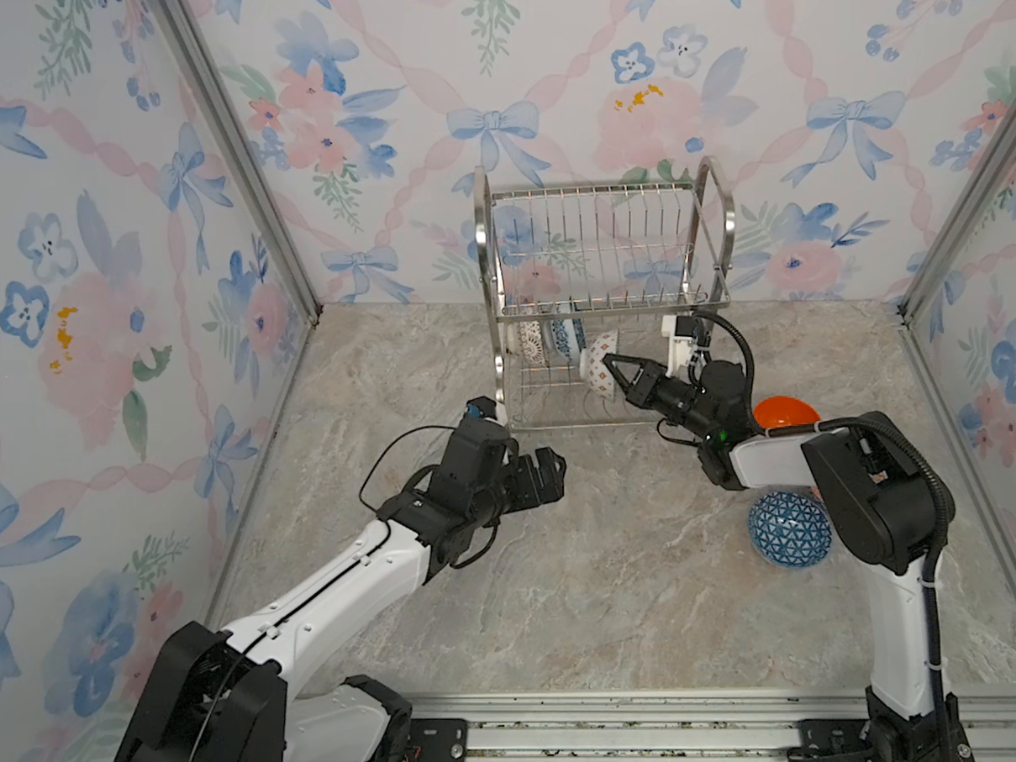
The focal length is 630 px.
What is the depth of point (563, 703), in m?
0.817
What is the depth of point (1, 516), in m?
0.577
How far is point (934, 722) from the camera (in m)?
0.647
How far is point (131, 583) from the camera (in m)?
0.762
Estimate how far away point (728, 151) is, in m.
1.008
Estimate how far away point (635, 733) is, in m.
0.779
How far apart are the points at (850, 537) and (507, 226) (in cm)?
77.5
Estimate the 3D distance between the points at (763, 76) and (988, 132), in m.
0.379
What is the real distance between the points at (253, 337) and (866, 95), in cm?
105.8
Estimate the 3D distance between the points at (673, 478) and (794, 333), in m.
0.407
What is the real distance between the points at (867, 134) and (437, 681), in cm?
101.5
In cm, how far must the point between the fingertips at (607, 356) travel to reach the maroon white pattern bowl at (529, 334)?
13.9
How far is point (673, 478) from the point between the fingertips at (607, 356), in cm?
22.6
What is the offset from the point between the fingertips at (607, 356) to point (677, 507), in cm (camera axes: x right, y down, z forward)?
10.9, 23.1, 1.9
